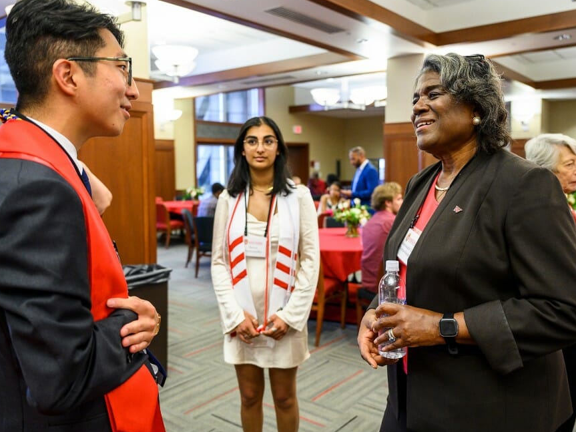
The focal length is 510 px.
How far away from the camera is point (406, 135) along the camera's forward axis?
8595mm

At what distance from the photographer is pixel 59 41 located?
1.05 meters

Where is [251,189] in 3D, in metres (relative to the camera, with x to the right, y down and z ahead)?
(-0.17, -0.13, 2.41)

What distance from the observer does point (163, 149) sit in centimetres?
1191

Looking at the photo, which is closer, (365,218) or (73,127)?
(73,127)

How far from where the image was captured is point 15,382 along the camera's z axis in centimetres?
99

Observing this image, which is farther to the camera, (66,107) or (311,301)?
(311,301)

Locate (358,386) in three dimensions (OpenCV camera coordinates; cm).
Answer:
(50, 120, 355)

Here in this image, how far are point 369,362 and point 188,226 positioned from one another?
6650mm

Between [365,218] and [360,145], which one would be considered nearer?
[365,218]

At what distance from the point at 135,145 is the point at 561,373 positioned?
3547 millimetres

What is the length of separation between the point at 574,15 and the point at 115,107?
7375 millimetres

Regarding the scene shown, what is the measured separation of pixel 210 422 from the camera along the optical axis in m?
3.01

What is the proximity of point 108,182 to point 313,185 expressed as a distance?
33.9 ft

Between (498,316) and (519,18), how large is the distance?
723 cm

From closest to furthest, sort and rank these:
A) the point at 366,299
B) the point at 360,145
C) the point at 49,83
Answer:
the point at 49,83 < the point at 366,299 < the point at 360,145

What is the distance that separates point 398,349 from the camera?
1364mm

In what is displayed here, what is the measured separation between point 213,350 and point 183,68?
512cm

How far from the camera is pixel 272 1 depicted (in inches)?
228

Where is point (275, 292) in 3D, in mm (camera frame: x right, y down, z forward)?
(-57, 340, 2262)

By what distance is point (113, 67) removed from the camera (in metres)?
1.12

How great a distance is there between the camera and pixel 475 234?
1223 mm

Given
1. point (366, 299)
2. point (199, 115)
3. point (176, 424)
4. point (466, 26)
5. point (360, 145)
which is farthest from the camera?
point (360, 145)
